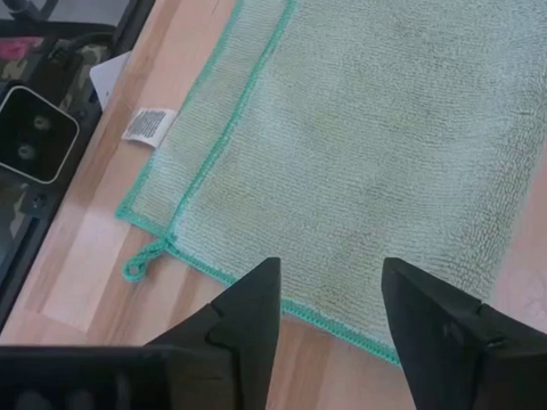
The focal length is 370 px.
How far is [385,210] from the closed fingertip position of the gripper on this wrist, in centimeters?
7.8

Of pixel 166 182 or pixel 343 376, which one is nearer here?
pixel 343 376

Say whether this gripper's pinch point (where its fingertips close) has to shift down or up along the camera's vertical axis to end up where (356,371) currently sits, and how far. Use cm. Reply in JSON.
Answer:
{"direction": "down", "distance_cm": 5.3}

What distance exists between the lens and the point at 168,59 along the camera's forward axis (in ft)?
0.808

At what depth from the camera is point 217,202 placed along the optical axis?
0.202 meters

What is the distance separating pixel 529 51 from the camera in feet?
0.586

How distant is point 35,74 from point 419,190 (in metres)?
0.214

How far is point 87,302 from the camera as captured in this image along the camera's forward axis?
0.675ft

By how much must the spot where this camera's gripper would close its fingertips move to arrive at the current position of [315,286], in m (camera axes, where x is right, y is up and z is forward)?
(0.002, -0.019, 0.065)

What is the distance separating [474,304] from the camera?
7.1 centimetres

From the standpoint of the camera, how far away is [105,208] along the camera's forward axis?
8.74 inches

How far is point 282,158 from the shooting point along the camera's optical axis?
19.9cm

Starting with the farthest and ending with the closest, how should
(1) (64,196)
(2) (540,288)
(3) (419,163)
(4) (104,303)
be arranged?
(1) (64,196) → (4) (104,303) → (3) (419,163) → (2) (540,288)

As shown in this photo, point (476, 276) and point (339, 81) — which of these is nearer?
point (476, 276)

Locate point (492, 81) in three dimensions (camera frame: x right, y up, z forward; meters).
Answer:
(0.111, 0.062, 0.179)

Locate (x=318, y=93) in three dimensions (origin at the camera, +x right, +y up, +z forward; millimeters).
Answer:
(25, 62, 206)

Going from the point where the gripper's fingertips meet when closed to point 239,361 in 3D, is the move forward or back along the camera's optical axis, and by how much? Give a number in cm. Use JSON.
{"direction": "back", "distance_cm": 4.7}

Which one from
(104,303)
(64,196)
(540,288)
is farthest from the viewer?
(64,196)

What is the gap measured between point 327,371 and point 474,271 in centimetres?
7.8

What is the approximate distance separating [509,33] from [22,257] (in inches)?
11.81

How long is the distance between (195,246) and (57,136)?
4.14 inches

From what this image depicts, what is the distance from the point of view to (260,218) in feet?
0.630

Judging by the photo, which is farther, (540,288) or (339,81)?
(339,81)

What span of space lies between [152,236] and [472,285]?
0.162 m

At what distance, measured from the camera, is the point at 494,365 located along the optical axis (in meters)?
0.053

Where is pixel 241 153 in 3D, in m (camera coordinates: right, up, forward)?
(-0.018, 0.029, 0.208)
